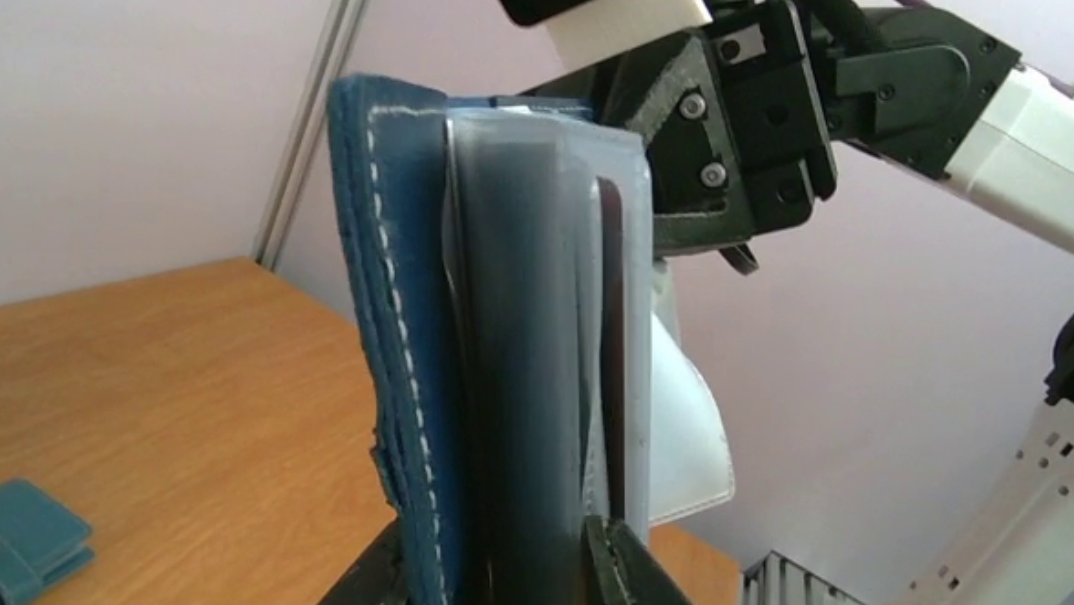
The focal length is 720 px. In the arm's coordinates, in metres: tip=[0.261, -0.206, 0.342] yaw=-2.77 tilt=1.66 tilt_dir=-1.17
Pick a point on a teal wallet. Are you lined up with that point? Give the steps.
Teal wallet: at (2, 547)
Spot straight below the gripper: (506, 558)
Offset right in the picture ≈ -0.192 m
Offset up in the picture ≈ 0.250 m
Picture right, in the arm's axes = (cos(yaw), sin(yaw)) = (cos(-2.77), sin(-2.77)) = (-0.932, -0.363)
Picture up, in the arm's axes = (-sin(yaw), cos(yaw)) = (0.363, -0.932)
Move = offset right × picture right + offset up × picture up = -0.192 × (-0.932, -0.363) + 0.250 × (0.363, -0.932) = (0.270, -0.163) m
Target = tip + move = (0.261, -0.206) + (0.270, -0.163) = (0.531, -0.369) m
Distance to move = √(0.270² + (-0.163)²) = 0.315 m
Lined up (within 0.02 m)? 0.315 ≥ 0.02, so no
